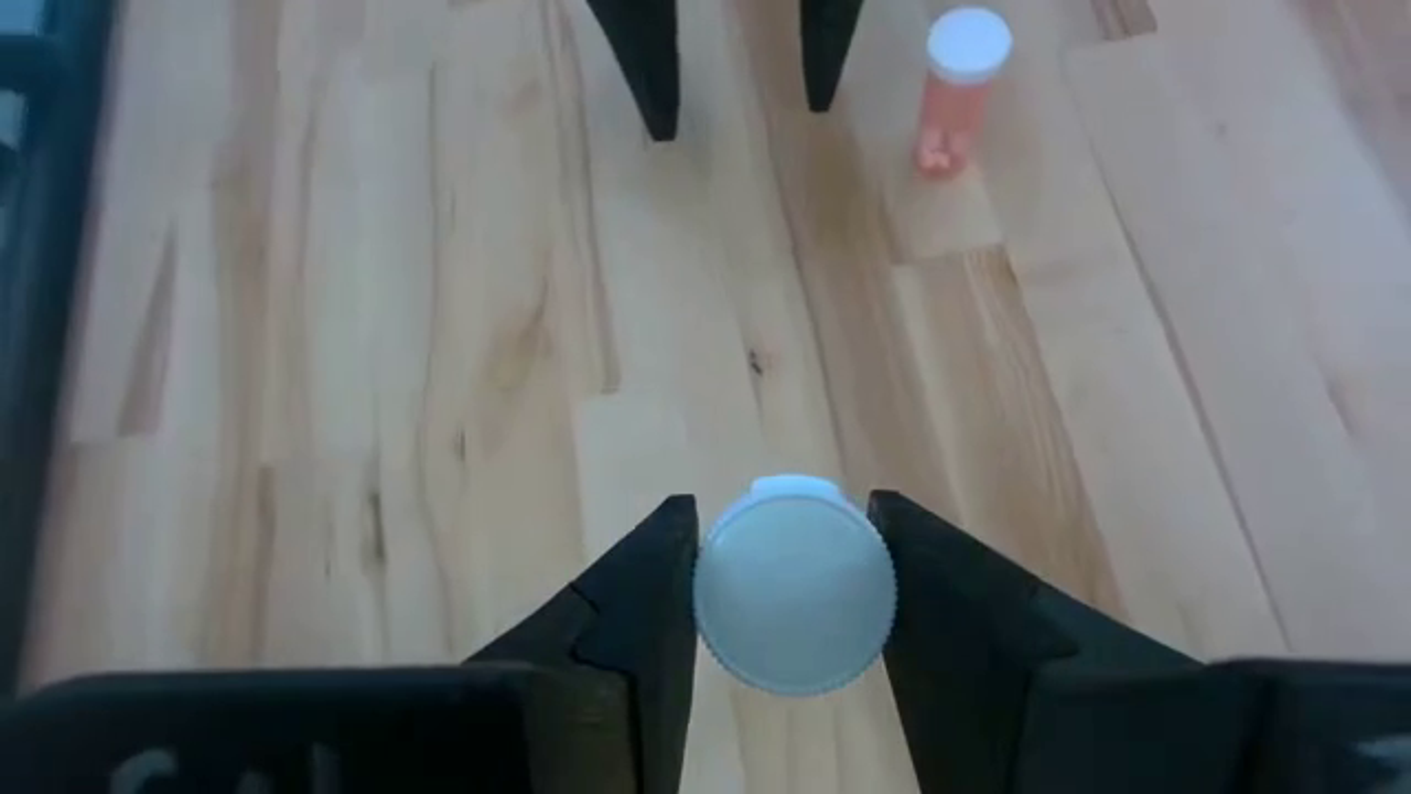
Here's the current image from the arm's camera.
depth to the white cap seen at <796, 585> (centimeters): 9.1
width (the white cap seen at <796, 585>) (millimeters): 27
